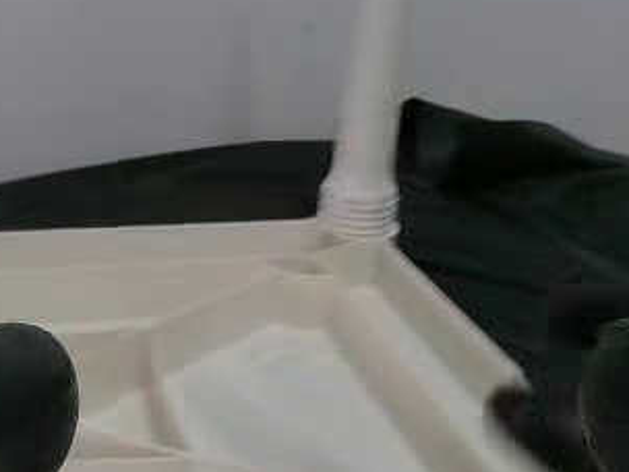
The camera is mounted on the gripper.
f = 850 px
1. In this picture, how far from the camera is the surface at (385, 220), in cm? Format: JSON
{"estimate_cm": 52.4}
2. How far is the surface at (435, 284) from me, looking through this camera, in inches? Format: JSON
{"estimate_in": 20.7}
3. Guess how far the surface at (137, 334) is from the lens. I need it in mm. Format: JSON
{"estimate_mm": 380}
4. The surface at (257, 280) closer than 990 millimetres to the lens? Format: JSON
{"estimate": true}
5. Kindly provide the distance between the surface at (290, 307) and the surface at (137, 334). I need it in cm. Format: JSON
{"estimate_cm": 11.2}
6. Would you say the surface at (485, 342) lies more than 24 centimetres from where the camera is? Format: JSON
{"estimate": true}
